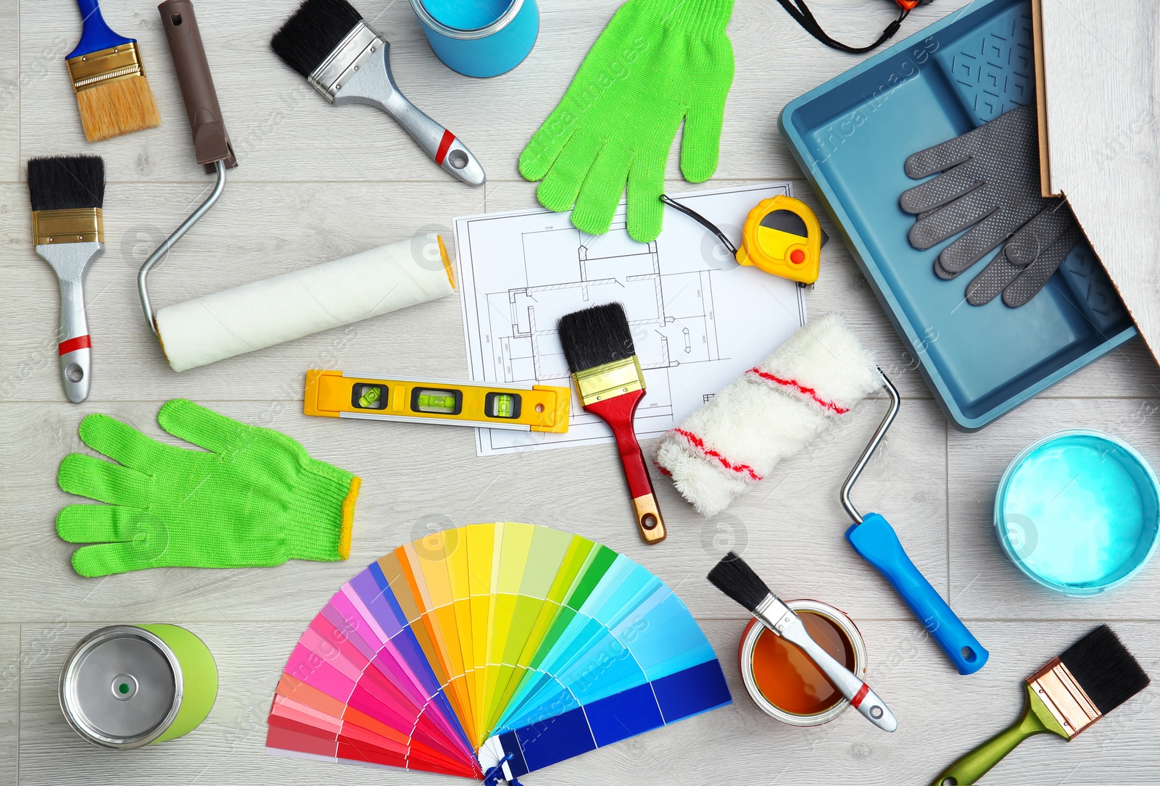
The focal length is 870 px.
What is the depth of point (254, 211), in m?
0.721
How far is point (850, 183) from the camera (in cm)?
72.9
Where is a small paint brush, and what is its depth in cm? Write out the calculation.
Position in the image: (69, 248)
Opposite edges: (65, 158), (77, 401)
Apparent size = sqrt((77 - 65)**2 + (401 - 158)**2) = 243 px
Actual size ~ 19.9 cm
Depth = focal length * actual size / apparent size = 870 * 19.9 / 243 = 71.2 cm
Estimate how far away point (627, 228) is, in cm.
72.1
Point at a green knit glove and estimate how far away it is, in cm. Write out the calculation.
Position in the image: (201, 496)
Opposite edges: (61, 487), (354, 503)
Apparent size = sqrt((354 - 61)**2 + (503 - 487)**2) = 293 px
Actual size ~ 24.0 cm
Depth = focal length * actual size / apparent size = 870 * 24.0 / 293 = 71.3 cm
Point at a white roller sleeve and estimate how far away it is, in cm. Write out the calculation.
Position in the image: (303, 303)
Opposite edges: (162, 342), (449, 264)
Apparent size = sqrt((449 - 162)**2 + (342 - 264)**2) = 297 px
Actual size ~ 23.5 cm
Depth = focal length * actual size / apparent size = 870 * 23.5 / 297 = 68.8 cm
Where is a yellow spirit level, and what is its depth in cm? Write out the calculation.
Position in the image: (440, 401)
Opposite edges: (307, 392), (568, 411)
Apparent size = sqrt((568 - 307)**2 + (411 - 392)**2) = 262 px
Actual size ~ 21.2 cm
Depth = focal length * actual size / apparent size = 870 * 21.2 / 262 = 70.4 cm
